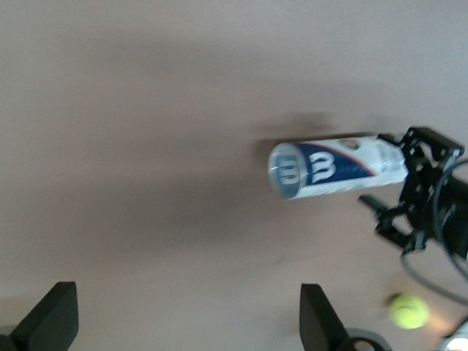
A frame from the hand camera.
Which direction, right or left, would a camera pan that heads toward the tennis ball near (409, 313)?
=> Right.
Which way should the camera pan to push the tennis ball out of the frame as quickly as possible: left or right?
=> Left.
